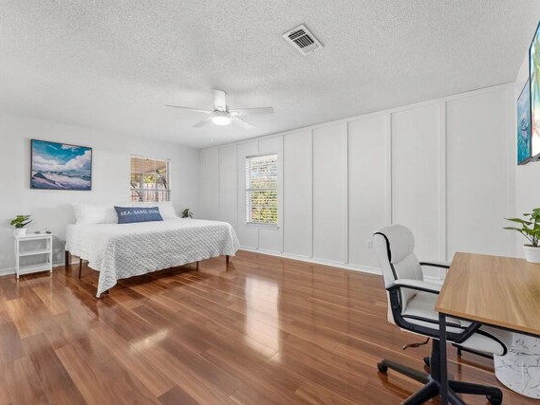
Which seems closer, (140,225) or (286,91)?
(286,91)

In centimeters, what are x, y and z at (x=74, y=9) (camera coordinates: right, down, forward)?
(-137, -135, 182)

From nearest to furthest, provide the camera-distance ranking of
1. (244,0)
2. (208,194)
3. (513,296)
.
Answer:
(513,296) < (244,0) < (208,194)

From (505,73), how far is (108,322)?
4756 mm

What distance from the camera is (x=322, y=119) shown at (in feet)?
14.1

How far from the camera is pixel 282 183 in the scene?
16.7 feet

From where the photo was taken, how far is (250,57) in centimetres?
237

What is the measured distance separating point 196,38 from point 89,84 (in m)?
1.72

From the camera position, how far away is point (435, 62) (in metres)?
2.43

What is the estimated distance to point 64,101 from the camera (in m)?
3.52

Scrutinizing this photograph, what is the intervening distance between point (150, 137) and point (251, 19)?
14.1ft

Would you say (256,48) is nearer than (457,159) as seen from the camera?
Yes

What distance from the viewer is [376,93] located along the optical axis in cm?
319

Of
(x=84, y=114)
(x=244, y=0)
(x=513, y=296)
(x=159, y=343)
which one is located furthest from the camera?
(x=84, y=114)

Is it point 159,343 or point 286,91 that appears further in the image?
point 286,91

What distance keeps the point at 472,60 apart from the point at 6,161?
633 centimetres

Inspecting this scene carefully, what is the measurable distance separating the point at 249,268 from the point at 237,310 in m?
1.59

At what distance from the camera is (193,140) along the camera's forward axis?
5.82 m

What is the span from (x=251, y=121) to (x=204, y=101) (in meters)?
1.12

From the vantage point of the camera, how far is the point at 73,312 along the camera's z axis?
8.67 ft

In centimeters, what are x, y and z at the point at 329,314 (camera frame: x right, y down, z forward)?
(61, 113, 253)

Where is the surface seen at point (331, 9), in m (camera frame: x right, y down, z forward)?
(0.44, -1.36, 1.76)

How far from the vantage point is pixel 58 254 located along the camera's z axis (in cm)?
455
